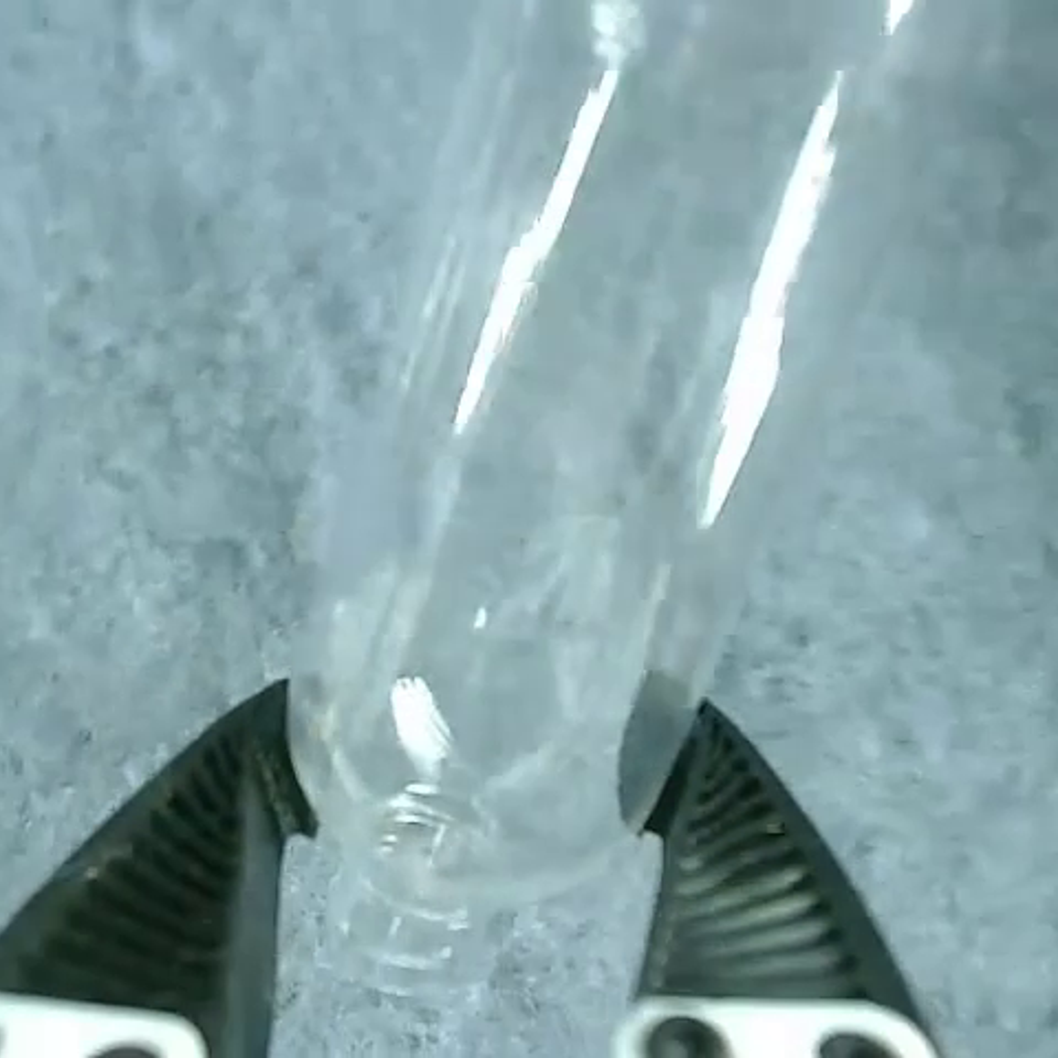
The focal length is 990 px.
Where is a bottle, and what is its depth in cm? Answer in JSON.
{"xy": [655, 109], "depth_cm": 17.0}
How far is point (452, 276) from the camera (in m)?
0.174
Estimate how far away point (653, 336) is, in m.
0.173
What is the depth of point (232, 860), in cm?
8.5
